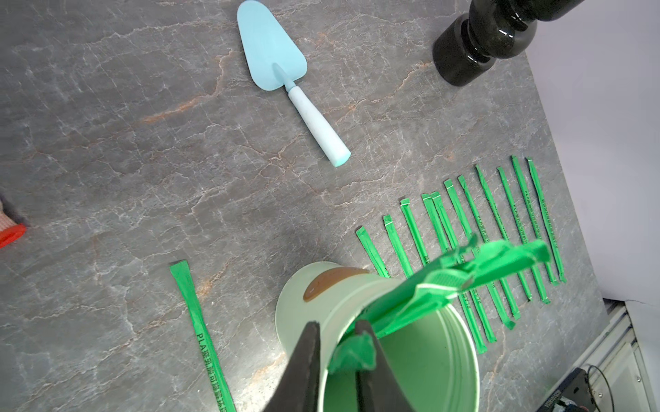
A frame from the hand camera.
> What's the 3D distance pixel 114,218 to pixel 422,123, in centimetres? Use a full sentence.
The vector from pixel 114,218 to pixel 422,123 has a length of 39.6cm.
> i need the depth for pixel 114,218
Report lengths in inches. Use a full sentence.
Pixel 114,218 appears at a camera distance of 8.4in.
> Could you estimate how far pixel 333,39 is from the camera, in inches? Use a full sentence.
Along the camera's viewing axis, pixel 333,39 is 12.8in out.
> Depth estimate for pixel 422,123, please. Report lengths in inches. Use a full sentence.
The camera is separated from pixel 422,123 by 14.3in.
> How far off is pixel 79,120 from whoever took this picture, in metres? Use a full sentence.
The distance from the camera to pixel 79,120 is 0.214m.
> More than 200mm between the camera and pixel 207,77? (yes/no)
Yes.
